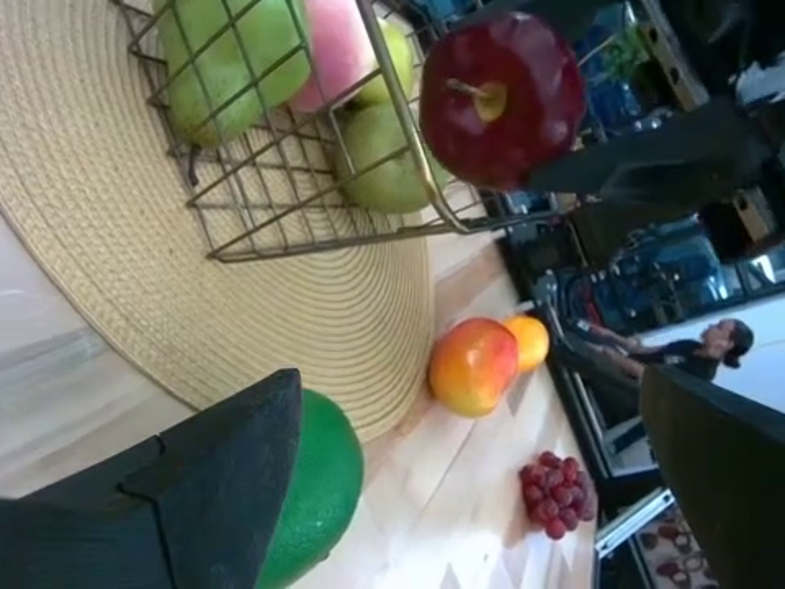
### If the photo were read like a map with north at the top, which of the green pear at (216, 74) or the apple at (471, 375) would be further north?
the green pear

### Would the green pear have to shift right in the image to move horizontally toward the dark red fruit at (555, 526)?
yes

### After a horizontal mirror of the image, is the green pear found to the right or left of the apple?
right

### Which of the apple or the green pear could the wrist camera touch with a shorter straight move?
the green pear

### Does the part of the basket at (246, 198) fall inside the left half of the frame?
yes

